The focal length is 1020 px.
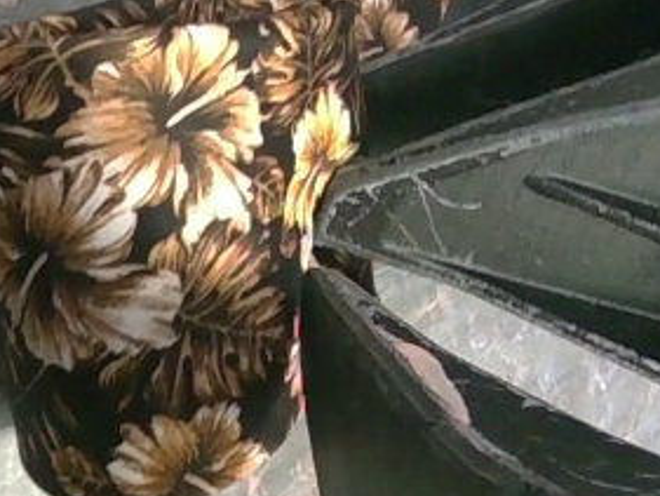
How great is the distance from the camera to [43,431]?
0.440 feet

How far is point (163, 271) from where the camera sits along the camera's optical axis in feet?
0.42

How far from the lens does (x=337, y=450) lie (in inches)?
5.03

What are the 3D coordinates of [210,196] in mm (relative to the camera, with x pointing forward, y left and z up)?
(133, 16, 7)

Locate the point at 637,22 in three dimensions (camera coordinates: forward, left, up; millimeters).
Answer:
(201, -55, 42)

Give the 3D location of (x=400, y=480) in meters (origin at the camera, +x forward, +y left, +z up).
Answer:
(0.104, -0.006, -0.022)

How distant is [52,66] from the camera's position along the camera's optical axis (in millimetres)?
121

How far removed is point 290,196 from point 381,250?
0.117 ft

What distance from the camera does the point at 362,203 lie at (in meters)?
0.17

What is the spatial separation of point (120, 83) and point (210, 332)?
3.5cm

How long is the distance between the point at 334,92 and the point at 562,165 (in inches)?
1.56

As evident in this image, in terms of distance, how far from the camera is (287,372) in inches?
5.83

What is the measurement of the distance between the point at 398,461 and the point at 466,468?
0.060 ft

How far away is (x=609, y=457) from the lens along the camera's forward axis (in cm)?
9.0

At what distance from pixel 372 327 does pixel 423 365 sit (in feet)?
0.04

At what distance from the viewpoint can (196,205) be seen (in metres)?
0.13

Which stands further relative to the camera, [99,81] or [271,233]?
[271,233]

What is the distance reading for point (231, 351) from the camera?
13.7 centimetres

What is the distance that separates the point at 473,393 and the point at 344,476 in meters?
0.03
